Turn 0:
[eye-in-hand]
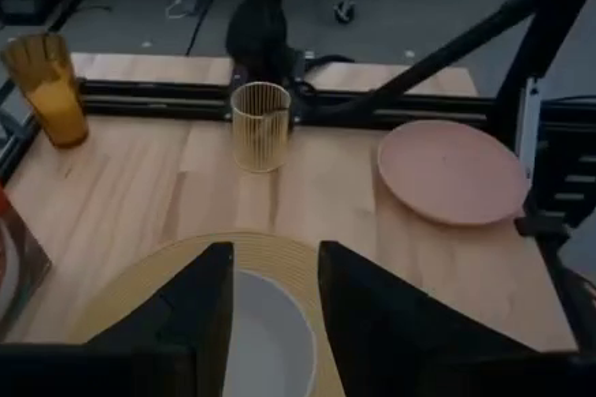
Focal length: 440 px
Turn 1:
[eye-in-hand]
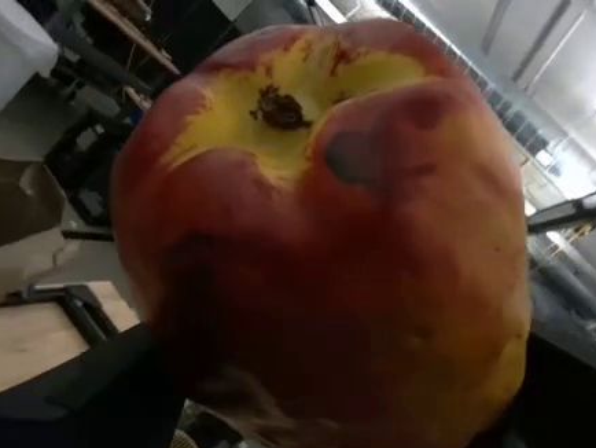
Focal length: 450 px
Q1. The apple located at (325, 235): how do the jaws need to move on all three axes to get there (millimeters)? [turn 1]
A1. 7 mm left; 36 mm up; 36 mm back

